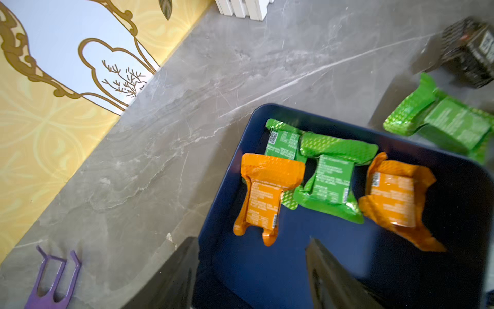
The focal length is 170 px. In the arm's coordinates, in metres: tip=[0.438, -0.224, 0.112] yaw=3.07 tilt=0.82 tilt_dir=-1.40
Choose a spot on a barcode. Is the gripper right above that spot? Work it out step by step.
Barcode: at (273, 135)
Spot straight below the gripper: (270, 230)
Offset right in the image ≈ 0.009 m
Offset up in the image ≈ 0.097 m
Image right, in the arm's axes = (cos(yaw), sin(yaw)) = (cos(3.07), sin(3.07)) = (-0.997, 0.072)
Image up, in the arm's axes = (-sin(yaw), cos(yaw)) = (-0.072, -0.997)
Move = offset right × image right + offset up × image up = 0.009 × (-0.997, 0.072) + 0.097 × (-0.072, -0.997) = (-0.016, -0.096) m
Goal = tip + move = (0.438, -0.224) + (-0.016, -0.096) = (0.422, -0.320) m
Length of the move = √((-0.016)² + (-0.096)²) = 0.097 m
Lined up (within 0.02 m)? 0.097 ≥ 0.02, so no
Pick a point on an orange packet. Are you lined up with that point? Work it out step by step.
Orange packet: at (273, 175)
Spot straight below the gripper: (270, 230)
Offset right in the image ≈ 0.007 m
Offset up in the image ≈ 0.053 m
Image right, in the arm's axes = (cos(yaw), sin(yaw)) = (cos(3.07), sin(3.07)) = (-0.997, 0.072)
Image up, in the arm's axes = (-sin(yaw), cos(yaw)) = (-0.072, -0.997)
Move = offset right × image right + offset up × image up = 0.007 × (-0.997, 0.072) + 0.053 × (-0.072, -0.997) = (-0.011, -0.052) m
Goal = tip + move = (0.438, -0.224) + (-0.011, -0.052) = (0.427, -0.276) m
Length of the move = √((-0.011)² + (-0.052)²) = 0.053 m
Lined up (within 0.02 m)? 0.053 ≥ 0.02, so no
